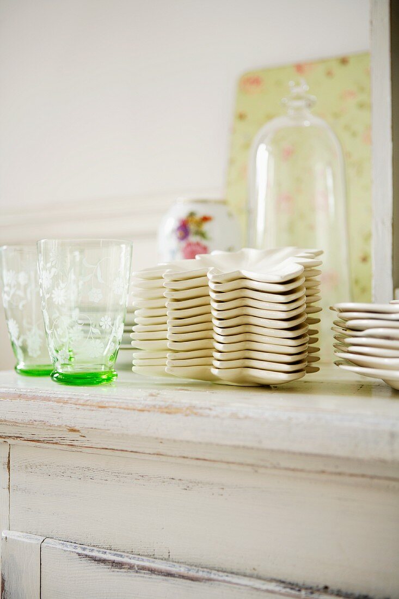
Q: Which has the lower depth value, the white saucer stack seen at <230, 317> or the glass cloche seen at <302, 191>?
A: the white saucer stack
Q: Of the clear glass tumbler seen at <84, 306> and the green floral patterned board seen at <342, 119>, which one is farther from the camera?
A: the green floral patterned board
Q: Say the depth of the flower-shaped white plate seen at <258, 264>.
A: approx. 66.7 centimeters
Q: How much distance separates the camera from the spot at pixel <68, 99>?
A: approx. 136.5 centimeters
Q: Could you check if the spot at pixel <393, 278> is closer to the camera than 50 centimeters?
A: no
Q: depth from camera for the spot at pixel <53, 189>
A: approx. 138.3 centimeters
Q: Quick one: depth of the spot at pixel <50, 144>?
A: approx. 138.8 centimeters
